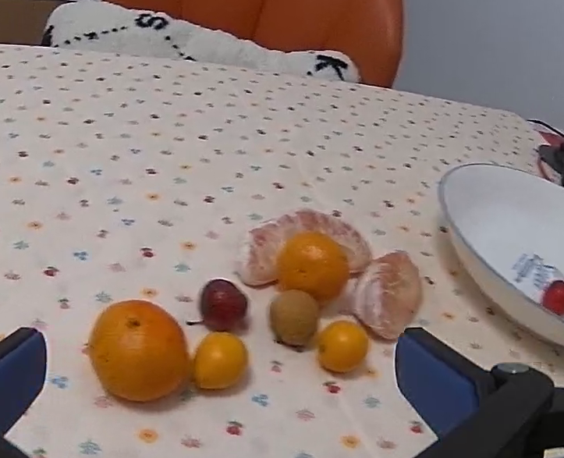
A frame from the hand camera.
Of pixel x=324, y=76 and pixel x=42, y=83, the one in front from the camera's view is pixel x=42, y=83.
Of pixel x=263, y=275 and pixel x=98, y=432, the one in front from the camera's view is pixel x=98, y=432.
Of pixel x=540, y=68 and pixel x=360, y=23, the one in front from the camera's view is pixel x=360, y=23.
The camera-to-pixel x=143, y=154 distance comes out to 39.5 centimeters.
